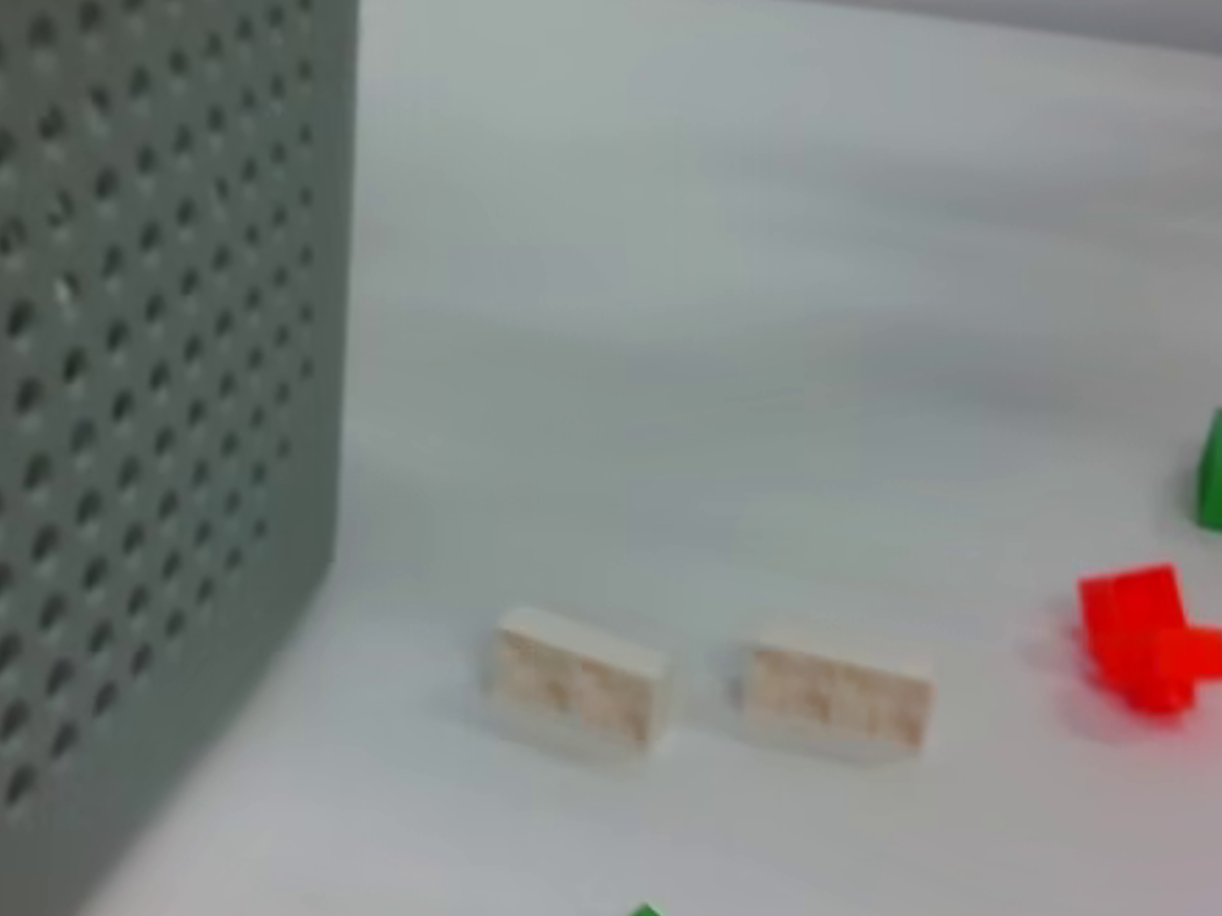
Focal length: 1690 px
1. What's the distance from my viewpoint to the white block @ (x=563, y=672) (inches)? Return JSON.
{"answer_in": 11.8}
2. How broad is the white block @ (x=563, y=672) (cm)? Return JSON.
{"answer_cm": 1.8}
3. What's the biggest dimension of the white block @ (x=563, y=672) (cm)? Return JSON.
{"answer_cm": 3.3}
